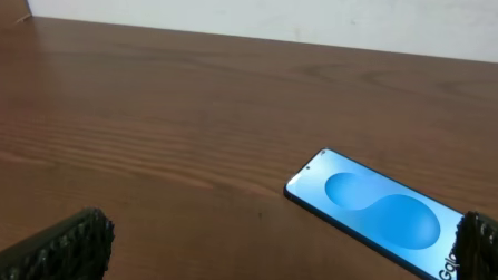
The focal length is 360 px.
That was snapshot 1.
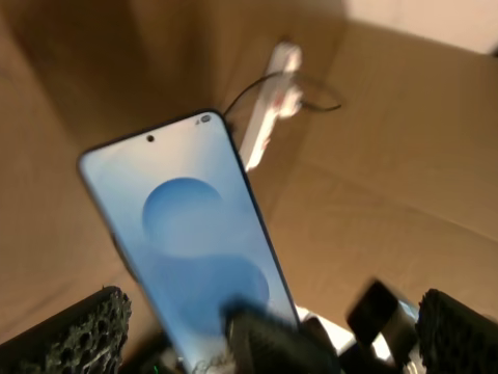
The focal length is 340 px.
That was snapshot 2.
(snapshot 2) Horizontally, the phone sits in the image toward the left.
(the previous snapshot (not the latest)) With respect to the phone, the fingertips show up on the left side of the frame.
